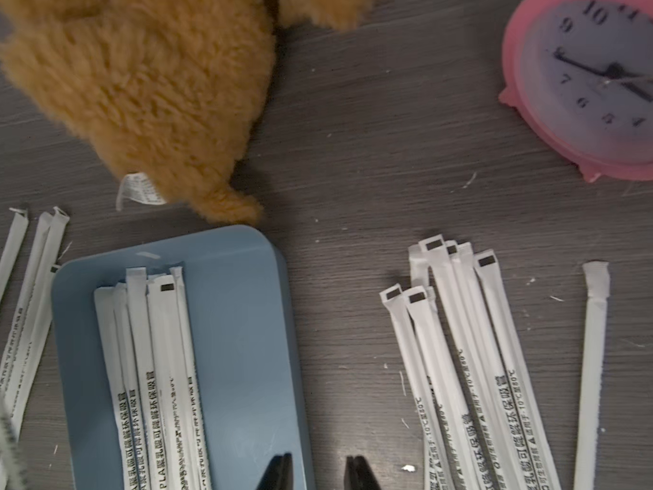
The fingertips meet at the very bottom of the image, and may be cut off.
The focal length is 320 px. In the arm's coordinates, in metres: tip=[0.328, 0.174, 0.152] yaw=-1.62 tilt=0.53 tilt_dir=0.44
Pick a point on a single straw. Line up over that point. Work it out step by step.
Single straw: pixel (591, 396)
Spot straight below the gripper: (380, 362)
Offset right in the image ≈ 0.127 m
Offset up in the image ≈ -0.010 m
Image right, in the arm's axes = (cos(yaw), sin(yaw)) = (cos(-1.62), sin(-1.62)) = (-0.049, -0.999)
Image up, in the arm's axes = (-sin(yaw), cos(yaw)) = (0.999, -0.049)
Move = offset right × image right + offset up × image up = 0.127 × (-0.049, -0.999) + (-0.010) × (0.999, -0.049) = (-0.016, -0.126) m
Goal = tip + move = (0.328, 0.174) + (-0.016, -0.126) = (0.312, 0.048) m
Length of the move = √((-0.016)² + (-0.126)²) = 0.127 m
Lined up already (within 0.02 m)? 0.127 ≥ 0.02, so no
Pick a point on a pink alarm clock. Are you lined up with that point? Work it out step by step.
Pink alarm clock: pixel (617, 83)
Spot straight below the gripper: (380, 362)
Offset right in the image ≈ 0.121 m
Offset up in the image ≈ 0.147 m
Image right, in the arm's axes = (cos(yaw), sin(yaw)) = (cos(-1.62), sin(-1.62)) = (-0.049, -0.999)
Image up, in the arm's axes = (-sin(yaw), cos(yaw)) = (0.999, -0.049)
Move = offset right × image right + offset up × image up = 0.121 × (-0.049, -0.999) + 0.147 × (0.999, -0.049) = (0.141, -0.128) m
Goal = tip + move = (0.328, 0.174) + (0.141, -0.128) = (0.469, 0.046) m
Length of the move = √(0.141² + (-0.128)²) = 0.190 m
Lined up (within 0.02 m)? 0.190 ≥ 0.02, so no
